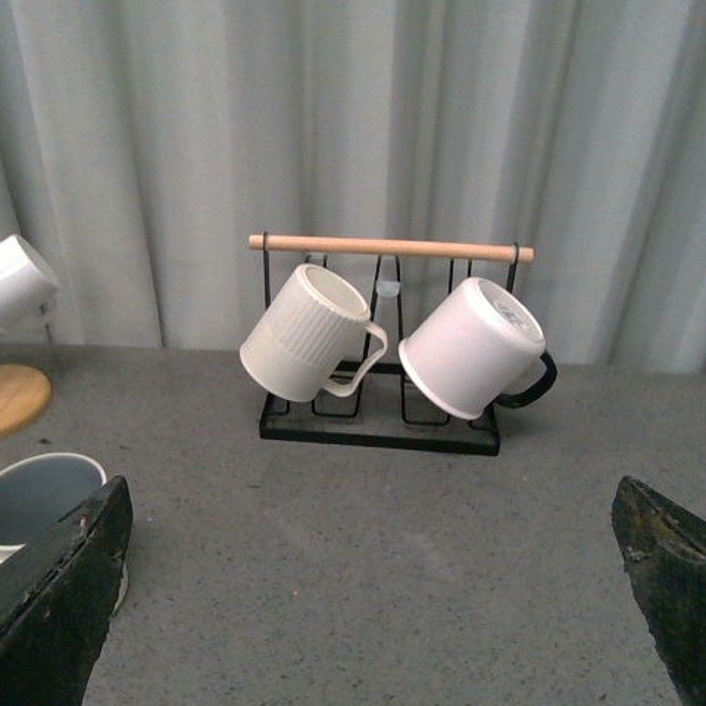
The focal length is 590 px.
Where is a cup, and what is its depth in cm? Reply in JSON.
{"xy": [316, 316], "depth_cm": 47.0}
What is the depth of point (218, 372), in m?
0.662
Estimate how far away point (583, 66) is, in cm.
55.7
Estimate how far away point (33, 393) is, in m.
0.610
